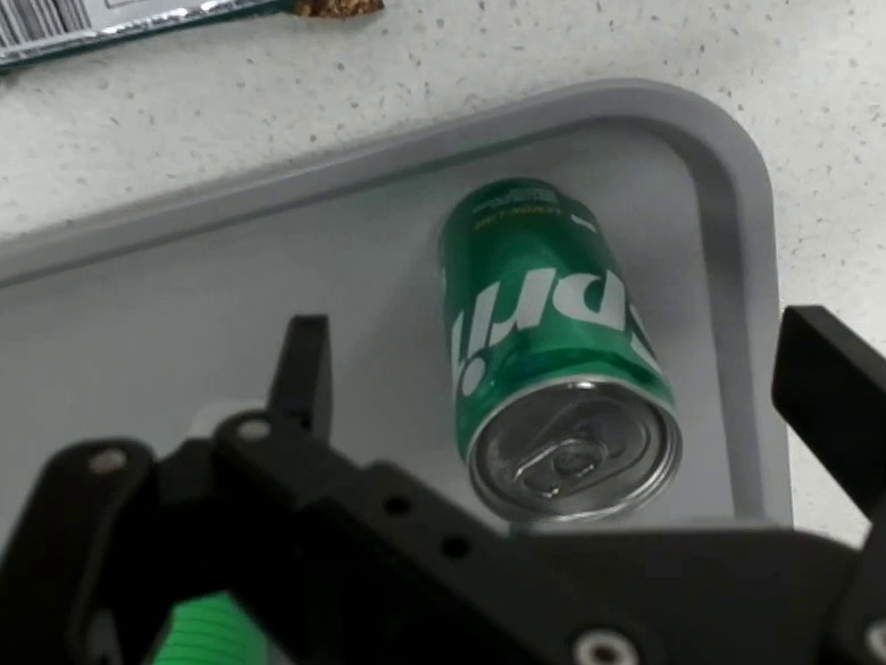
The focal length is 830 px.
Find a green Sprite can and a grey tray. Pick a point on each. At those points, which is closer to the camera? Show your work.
Green Sprite can: pixel (544, 351), depth ≈ 20.3 cm
Grey tray: pixel (152, 305), depth ≈ 30.8 cm
Comparison: 20.3 < 30.8
Closer to the camera: green Sprite can
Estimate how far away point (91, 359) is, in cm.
32.0
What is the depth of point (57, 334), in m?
0.314
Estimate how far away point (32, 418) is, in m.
0.335
